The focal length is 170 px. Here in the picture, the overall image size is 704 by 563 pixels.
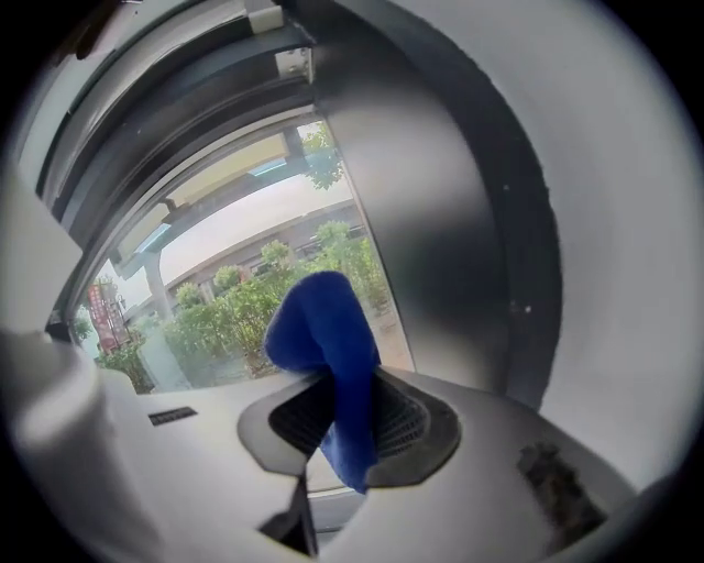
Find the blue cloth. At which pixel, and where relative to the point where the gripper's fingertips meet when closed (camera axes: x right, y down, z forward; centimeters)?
(327,334), offset (-0.9, -2.2, -1.2)

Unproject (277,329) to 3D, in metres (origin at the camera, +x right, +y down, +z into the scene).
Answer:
(-0.054, 0.033, 0.108)

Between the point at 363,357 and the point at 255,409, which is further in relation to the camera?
the point at 363,357

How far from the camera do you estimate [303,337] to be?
0.340 feet

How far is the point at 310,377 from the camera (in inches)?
3.14

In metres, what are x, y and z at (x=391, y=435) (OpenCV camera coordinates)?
(0.020, 0.083, 0.070)

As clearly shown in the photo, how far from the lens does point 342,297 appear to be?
103 millimetres

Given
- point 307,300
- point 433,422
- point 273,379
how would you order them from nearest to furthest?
1. point 433,422
2. point 273,379
3. point 307,300

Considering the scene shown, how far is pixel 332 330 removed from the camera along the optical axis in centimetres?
9.5

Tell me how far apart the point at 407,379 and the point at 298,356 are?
0.071m

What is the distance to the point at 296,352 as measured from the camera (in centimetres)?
10.5

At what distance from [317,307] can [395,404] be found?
0.069 meters

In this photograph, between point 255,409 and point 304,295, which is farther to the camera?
point 304,295

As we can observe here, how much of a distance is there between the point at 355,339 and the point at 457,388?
5.9 cm

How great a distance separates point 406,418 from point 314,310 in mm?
76

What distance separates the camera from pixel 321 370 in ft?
0.295

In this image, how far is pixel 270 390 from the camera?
0.063 metres

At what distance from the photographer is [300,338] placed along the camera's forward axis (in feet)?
0.341
